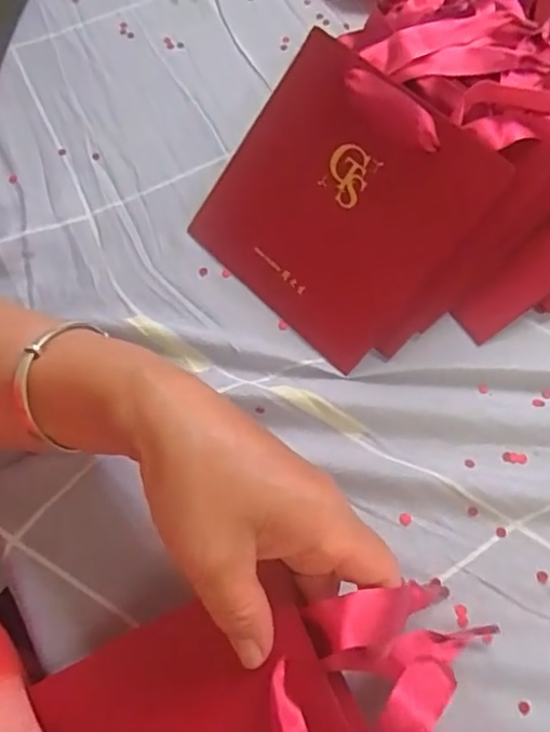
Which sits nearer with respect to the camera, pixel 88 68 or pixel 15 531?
pixel 15 531

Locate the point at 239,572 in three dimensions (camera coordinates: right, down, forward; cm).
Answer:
(-1.3, 7.6, 22.6)

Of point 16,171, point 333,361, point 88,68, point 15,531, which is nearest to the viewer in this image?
point 15,531

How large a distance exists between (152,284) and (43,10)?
265 millimetres

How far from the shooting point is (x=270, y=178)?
36.4 cm

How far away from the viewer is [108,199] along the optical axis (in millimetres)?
403

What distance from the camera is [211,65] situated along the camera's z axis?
460mm

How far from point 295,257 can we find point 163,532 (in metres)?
0.187

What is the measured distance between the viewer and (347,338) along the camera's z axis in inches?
13.77

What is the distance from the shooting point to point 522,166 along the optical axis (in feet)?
1.032

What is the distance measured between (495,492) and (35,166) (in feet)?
1.149

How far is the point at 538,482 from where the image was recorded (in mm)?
323

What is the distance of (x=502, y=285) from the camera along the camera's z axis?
0.366m

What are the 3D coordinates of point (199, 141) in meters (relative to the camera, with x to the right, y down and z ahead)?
(-0.051, -0.152, 0.422)

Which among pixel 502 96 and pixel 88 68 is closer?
pixel 502 96

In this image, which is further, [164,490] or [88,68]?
[88,68]

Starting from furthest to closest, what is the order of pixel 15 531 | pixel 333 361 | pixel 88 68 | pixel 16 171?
1. pixel 88 68
2. pixel 16 171
3. pixel 333 361
4. pixel 15 531

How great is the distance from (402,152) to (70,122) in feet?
0.798

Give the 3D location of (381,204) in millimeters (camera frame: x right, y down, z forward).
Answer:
(58, -87, 331)

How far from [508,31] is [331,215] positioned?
159 millimetres

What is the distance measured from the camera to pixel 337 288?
1.143ft

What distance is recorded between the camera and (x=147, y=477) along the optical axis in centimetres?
23.3

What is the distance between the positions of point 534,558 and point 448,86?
25.4 cm
